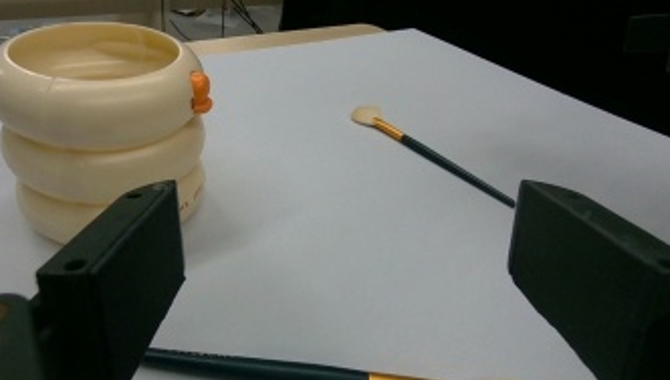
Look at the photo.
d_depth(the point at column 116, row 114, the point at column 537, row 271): 91 mm
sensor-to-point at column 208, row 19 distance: 2079 mm
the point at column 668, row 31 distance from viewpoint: 296 mm
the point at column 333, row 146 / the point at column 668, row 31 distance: 245 mm
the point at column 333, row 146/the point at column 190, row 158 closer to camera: The point at column 190, row 158
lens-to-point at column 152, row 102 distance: 195 mm
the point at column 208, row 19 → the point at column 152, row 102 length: 2113 mm
